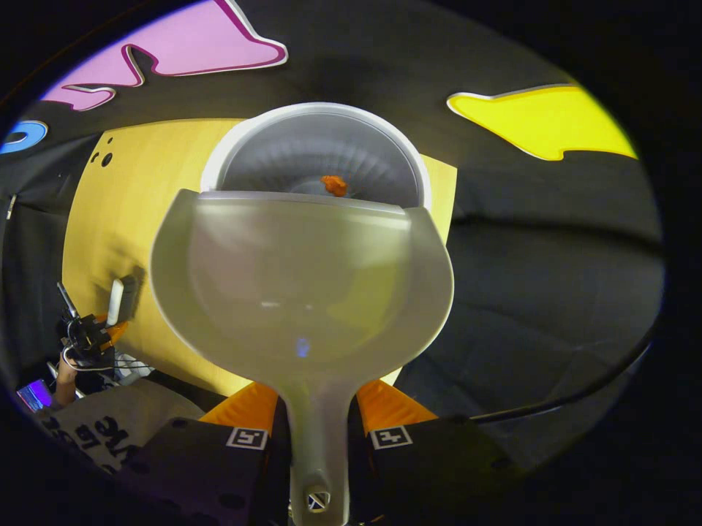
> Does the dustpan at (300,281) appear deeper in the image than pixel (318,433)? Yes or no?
Yes
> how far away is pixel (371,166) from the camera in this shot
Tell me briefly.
About 28.1 centimeters from the camera.
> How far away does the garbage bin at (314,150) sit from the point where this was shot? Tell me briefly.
27.8 centimeters, roughly.
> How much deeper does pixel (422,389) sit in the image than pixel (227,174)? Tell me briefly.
Around 50.7 centimeters, I think.
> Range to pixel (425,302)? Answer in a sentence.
It's 15.9 centimeters away.
